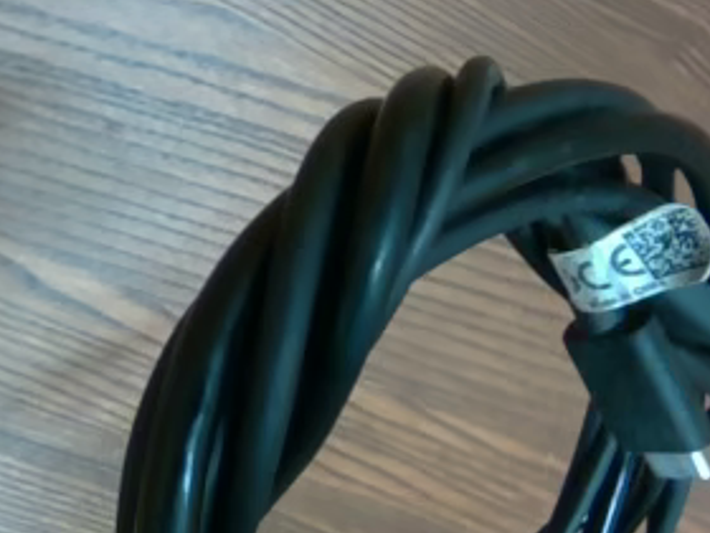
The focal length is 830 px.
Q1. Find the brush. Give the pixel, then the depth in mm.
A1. I can't spot any brush.

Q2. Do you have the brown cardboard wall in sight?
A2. no

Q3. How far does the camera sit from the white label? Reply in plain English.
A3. It's about 109 mm away.

